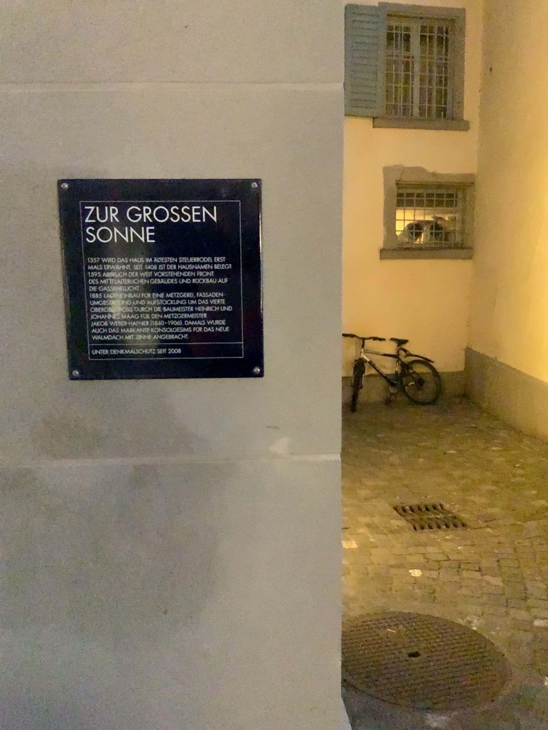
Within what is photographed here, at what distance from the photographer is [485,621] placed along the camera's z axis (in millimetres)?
2666

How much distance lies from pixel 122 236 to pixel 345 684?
1957 millimetres

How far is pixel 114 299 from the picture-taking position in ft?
2.83

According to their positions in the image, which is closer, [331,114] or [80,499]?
[331,114]

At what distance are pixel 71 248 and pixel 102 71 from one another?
24 cm

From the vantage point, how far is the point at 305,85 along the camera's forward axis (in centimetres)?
83

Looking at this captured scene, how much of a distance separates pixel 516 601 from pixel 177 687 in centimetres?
238

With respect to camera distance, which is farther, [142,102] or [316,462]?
[316,462]

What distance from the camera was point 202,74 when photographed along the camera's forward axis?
32.6 inches

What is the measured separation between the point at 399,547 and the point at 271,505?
2.81 meters

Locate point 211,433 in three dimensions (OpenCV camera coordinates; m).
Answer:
(-0.09, 0.11, 0.89)

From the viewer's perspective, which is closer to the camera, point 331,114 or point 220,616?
point 331,114

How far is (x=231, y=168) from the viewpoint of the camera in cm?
85

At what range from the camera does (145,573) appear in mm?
918

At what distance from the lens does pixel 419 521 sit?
153 inches

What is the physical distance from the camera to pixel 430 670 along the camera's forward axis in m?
2.30

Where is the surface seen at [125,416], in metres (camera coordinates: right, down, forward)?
(-0.22, 0.09, 0.89)

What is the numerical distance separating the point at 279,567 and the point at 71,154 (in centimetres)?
67

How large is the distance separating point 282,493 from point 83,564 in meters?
0.32

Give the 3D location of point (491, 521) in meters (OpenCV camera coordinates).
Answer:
(1.38, 1.05, 3.86)

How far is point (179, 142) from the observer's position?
0.84 meters
